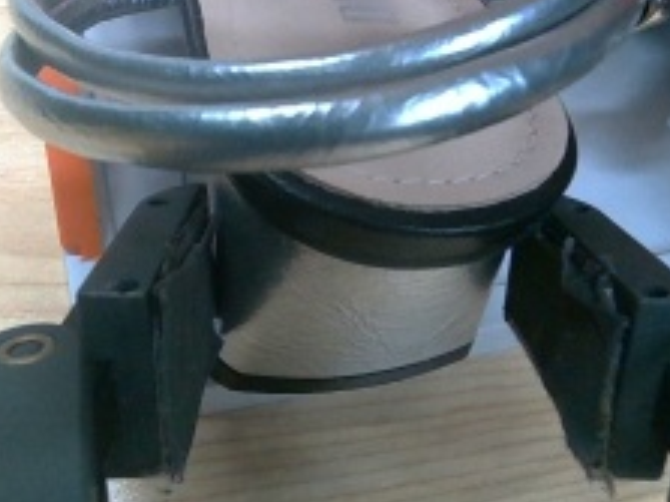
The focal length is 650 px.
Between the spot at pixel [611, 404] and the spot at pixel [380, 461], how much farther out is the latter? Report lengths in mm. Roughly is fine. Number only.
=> 51
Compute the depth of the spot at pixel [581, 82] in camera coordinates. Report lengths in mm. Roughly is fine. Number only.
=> 193
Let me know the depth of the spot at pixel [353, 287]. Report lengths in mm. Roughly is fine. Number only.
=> 78
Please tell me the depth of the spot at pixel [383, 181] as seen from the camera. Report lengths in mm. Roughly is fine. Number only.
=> 71
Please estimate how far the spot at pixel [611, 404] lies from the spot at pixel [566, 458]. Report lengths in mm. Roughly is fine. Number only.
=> 67
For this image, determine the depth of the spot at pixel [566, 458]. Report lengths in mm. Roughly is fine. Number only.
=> 131
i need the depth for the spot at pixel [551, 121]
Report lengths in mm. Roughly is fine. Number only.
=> 85
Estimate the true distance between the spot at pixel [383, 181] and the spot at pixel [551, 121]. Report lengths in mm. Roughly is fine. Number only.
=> 28
